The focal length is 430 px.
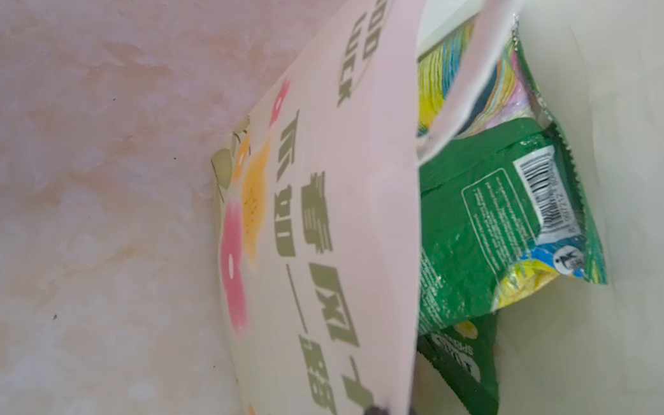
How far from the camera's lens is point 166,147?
341 millimetres

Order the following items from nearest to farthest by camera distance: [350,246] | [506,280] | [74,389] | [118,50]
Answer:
[350,246]
[506,280]
[74,389]
[118,50]

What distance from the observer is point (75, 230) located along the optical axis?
0.315m

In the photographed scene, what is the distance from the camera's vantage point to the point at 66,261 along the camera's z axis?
31.0cm

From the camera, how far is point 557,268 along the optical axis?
17.0 centimetres

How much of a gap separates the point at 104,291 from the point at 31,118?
0.405 ft

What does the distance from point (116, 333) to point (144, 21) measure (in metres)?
0.221

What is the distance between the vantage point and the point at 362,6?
0.117m

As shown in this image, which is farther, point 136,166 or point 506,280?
point 136,166

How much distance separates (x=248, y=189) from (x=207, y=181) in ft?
0.528

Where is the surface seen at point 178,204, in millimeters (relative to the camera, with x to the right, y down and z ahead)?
(-110, -3, 334)

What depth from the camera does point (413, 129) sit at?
0.080 metres

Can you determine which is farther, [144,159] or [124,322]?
[144,159]

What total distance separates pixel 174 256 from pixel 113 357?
0.225 ft

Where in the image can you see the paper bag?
(653, 336)

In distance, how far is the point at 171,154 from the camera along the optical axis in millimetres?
341

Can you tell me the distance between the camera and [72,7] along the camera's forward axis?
346 millimetres

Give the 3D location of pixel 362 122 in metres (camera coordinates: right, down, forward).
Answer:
(0.007, -0.018, 0.096)
